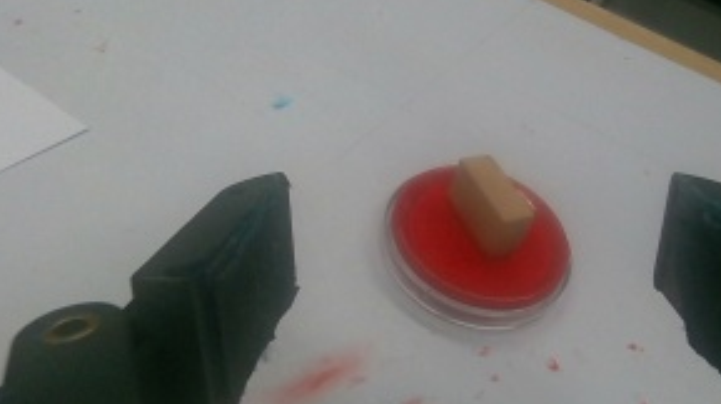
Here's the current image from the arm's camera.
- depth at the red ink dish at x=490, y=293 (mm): 204
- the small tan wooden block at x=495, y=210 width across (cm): 2.5
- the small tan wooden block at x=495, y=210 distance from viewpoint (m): 0.206
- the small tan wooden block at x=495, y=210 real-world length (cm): 3.9
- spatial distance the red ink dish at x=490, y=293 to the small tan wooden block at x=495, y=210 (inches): 1.2
